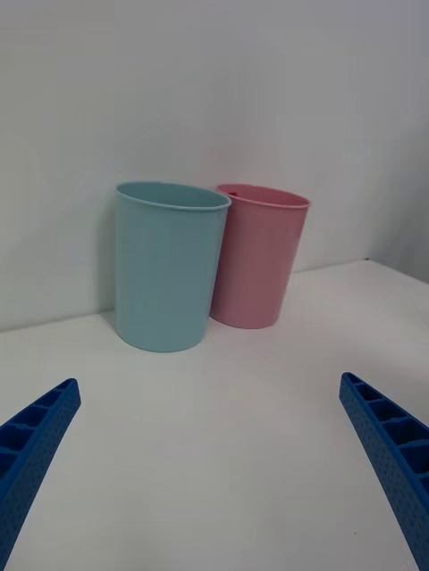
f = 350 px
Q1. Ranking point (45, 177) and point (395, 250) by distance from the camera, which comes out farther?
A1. Point (395, 250)

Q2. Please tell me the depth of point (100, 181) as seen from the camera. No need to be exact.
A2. 0.51 m

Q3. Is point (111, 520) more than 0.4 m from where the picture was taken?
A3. No

